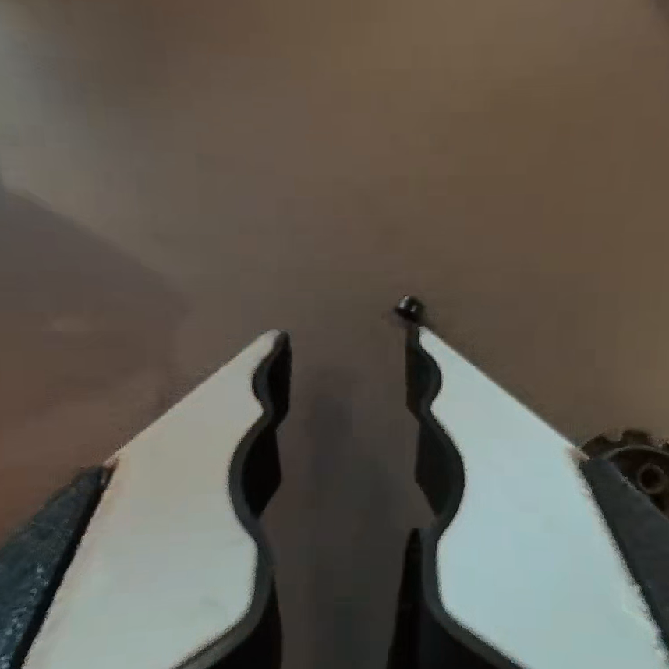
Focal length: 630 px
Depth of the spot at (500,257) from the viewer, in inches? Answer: 7.2 inches from the camera.
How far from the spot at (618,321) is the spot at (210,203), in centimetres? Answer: 12.1 centimetres
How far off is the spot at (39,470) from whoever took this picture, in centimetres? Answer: I'd say 16.5 centimetres.
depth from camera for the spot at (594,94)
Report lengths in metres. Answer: About 0.197 metres from the camera.
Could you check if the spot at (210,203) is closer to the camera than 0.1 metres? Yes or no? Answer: no
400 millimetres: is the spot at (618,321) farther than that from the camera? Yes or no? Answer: no
